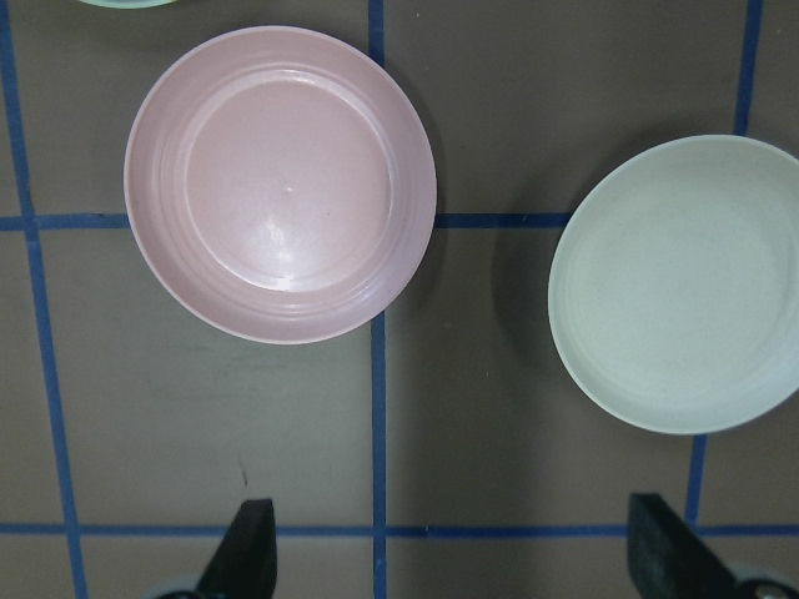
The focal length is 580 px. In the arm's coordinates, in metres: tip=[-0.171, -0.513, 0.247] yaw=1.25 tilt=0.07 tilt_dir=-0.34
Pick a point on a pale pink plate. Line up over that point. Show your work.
Pale pink plate: at (281, 171)
Going straight down, the gripper lands at: (422, 313)
Gap right in the image ≈ -0.094 m
Gap up in the image ≈ 0.102 m
Image right, in the arm's axes = (cos(yaw), sin(yaw)) = (cos(1.25), sin(1.25)) = (0.315, 0.949)
Image up, in the arm's axes = (-sin(yaw), cos(yaw)) = (-0.949, 0.315)
Move = gap right × image right + gap up × image up = -0.094 × (0.315, 0.949) + 0.102 × (-0.949, 0.315) = (-0.126, -0.057) m
Goal = tip + move = (-0.171, -0.513) + (-0.126, -0.057) = (-0.297, -0.570) m
Length of the move = √((-0.126)² + (-0.057)²) = 0.138 m
Already lined up (within 0.02 m)? 0.138 ≥ 0.02, so no
